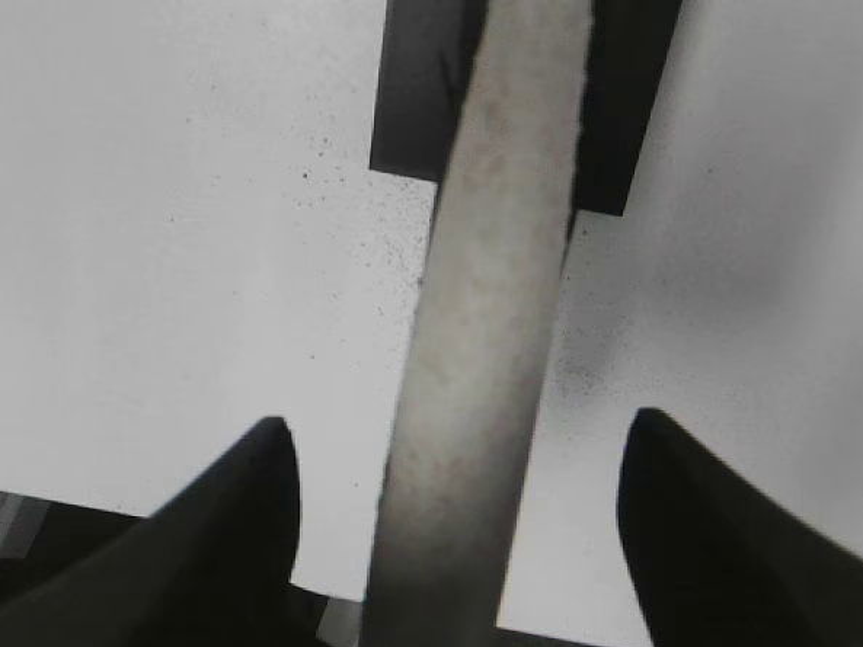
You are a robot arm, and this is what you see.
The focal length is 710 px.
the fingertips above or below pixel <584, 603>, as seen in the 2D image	Above.
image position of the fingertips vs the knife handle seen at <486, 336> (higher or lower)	Lower.
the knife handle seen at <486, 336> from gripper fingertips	5 cm.
